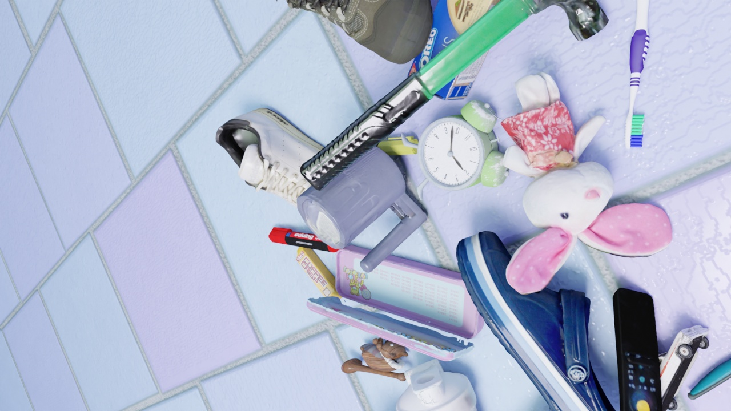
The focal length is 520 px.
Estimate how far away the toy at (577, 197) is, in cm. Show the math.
Edge pixels: (542, 72), (542, 290)
True size ≈ 20.3 cm
Size in pixels = 290 − 72 = 218 px
Distance = focal length × true size / size in pixels = 520 × 20.3 / 218 = 48.4 cm
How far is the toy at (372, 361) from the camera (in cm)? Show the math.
Edge pixels: (341, 368), (405, 376)
True size ≈ 8.7 cm
Size in pixels = √((405 − 341)² + (376 − 368)²) = 64 px
Distance = focal length × true size / size in pixels = 520 × 8.7 / 64 = 70.7 cm
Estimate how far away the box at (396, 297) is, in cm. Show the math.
Edge pixels: (297, 259), (483, 321)
True size ≈ 23.9 cm
Size in pixels = √((483 − 297)² + (321 − 259)²) = 196 px
Distance = focal length × true size / size in pixels = 520 × 23.9 / 196 = 63.4 cm
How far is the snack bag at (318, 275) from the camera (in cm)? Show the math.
Edge pixels: (299, 247), (338, 298)
True size ≈ 9.2 cm
Size in pixels = √((338 − 299)² + (298 − 247)²) = 64 px
Distance = focal length × true size / size in pixels = 520 × 9.2 / 64 = 74.8 cm
